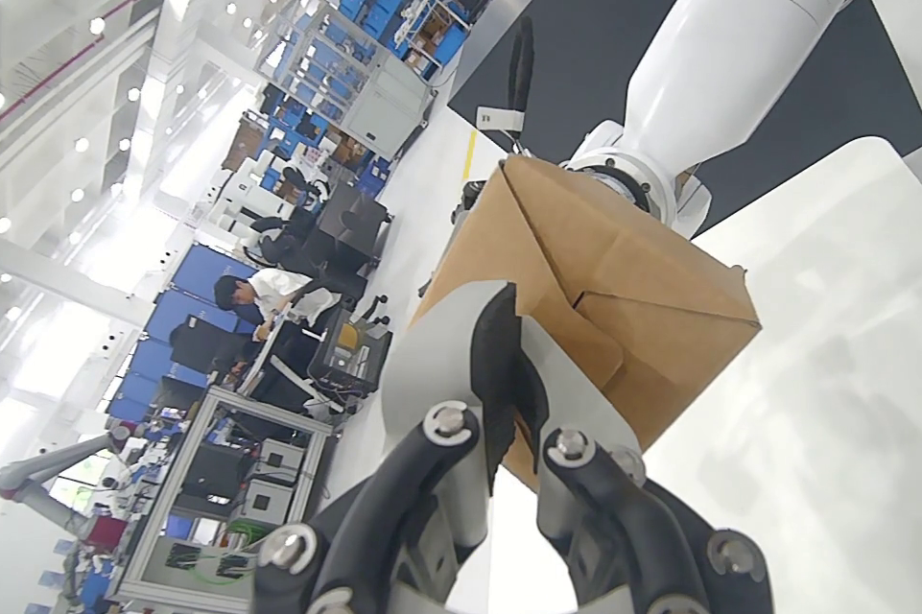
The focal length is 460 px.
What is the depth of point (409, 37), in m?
5.95
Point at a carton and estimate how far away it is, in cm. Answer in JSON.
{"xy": [602, 275], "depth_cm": 12.7}
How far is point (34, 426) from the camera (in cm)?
486.2
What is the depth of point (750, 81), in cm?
25.9
